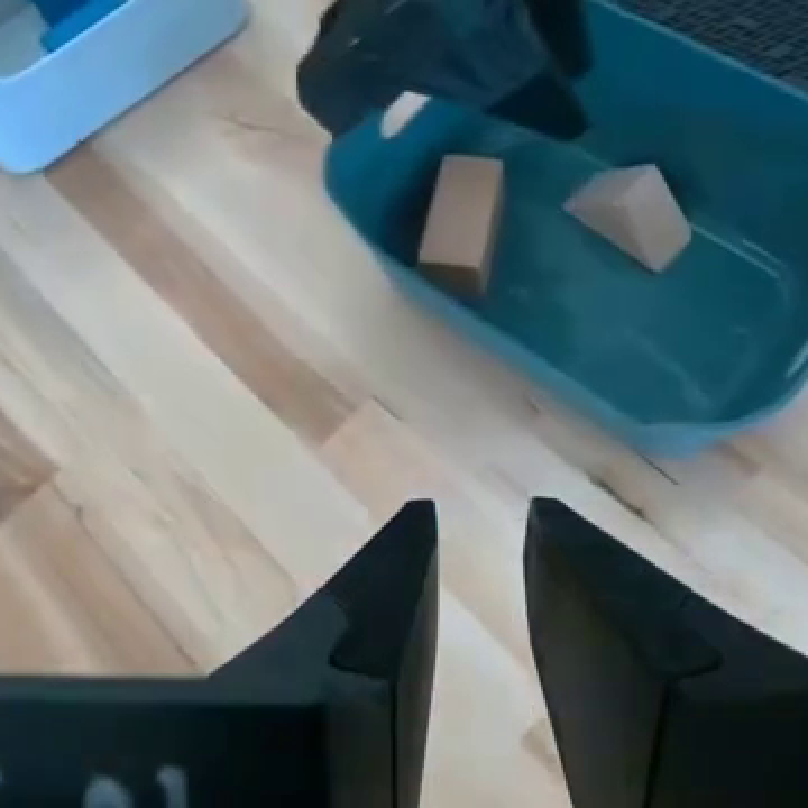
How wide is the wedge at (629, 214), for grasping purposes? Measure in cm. 3.7cm.
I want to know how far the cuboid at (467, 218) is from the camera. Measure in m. 0.338m.
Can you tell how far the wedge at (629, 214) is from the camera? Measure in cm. 33.8cm.
